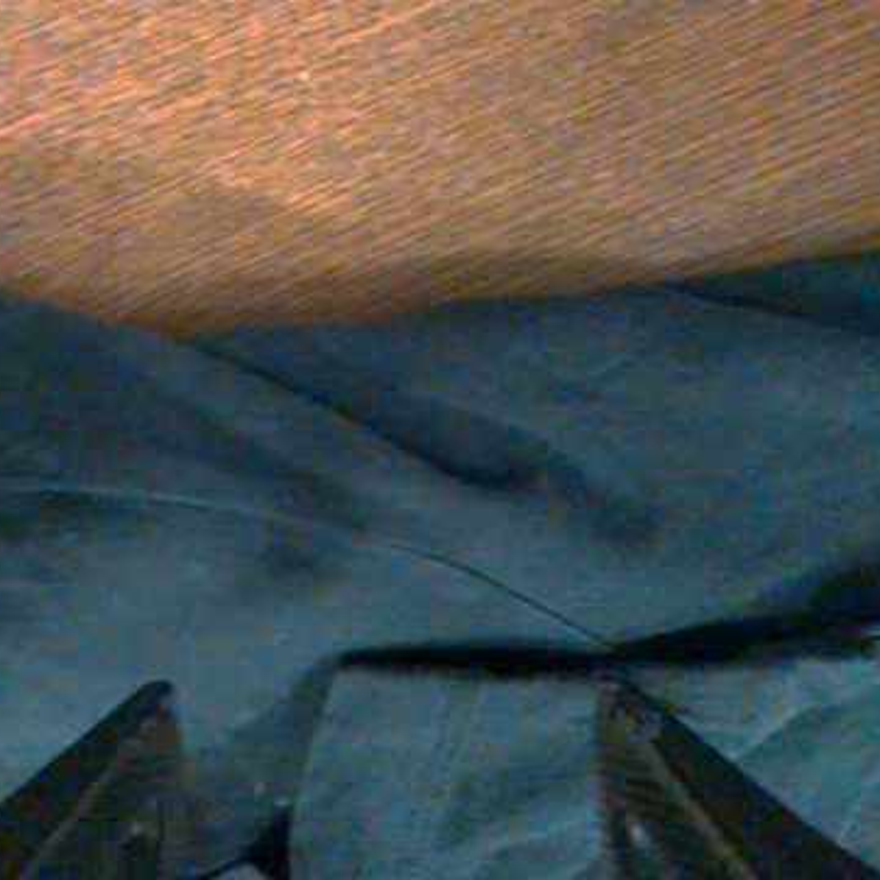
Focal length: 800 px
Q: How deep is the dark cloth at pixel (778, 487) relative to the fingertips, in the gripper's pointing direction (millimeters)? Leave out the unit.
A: 51
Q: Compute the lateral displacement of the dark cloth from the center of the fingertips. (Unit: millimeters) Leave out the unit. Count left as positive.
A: -69
